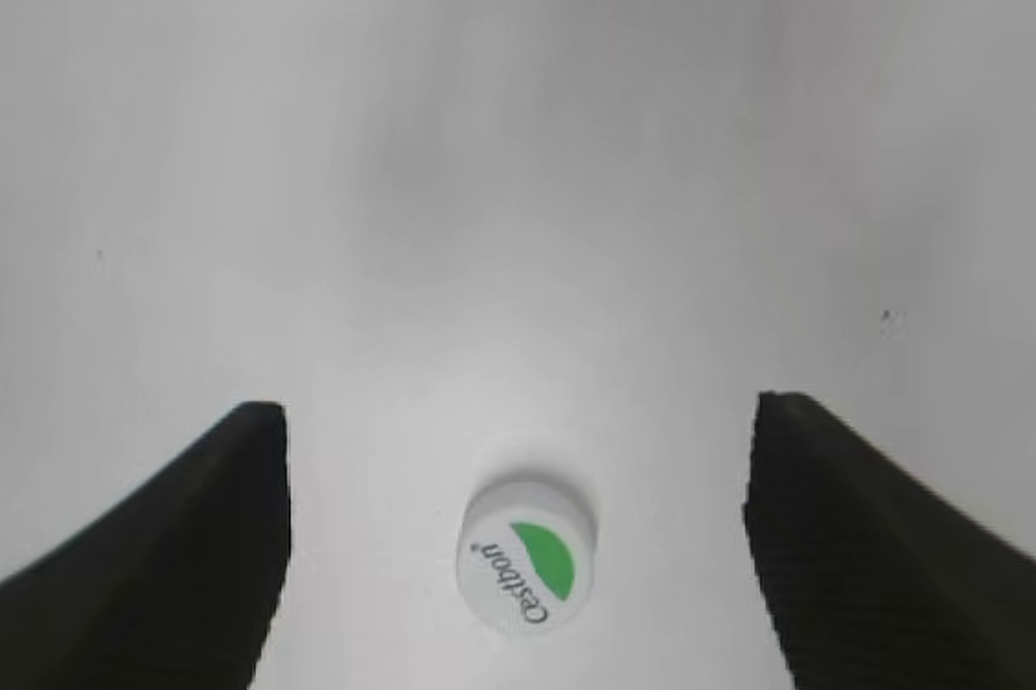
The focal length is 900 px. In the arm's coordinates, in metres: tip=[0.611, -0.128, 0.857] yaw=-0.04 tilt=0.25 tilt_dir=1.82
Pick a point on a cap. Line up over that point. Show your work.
Cap: pixel (527, 551)
Spot straight below the gripper: (541, 325)
Error right in the picture: about -0.003 m
Error up in the picture: about -0.048 m
Picture right, in the arm's axes = (cos(yaw), sin(yaw)) = (cos(-0.04), sin(-0.04)) = (0.999, -0.040)
Picture up, in the arm's axes = (-sin(yaw), cos(yaw)) = (0.040, 0.999)
Move = error right * picture right + error up * picture up = -0.003 * (0.999, -0.040) + (-0.048) * (0.040, 0.999) = (-0.005, -0.048) m
Goal = tip + move = (0.611, -0.128) + (-0.005, -0.048) = (0.606, -0.176) m
Length of the move = sqrt((-0.005)^2 + (-0.048)^2) = 0.048 m
Already lined up (within 0.02 m)? 0.048 >= 0.02, so no
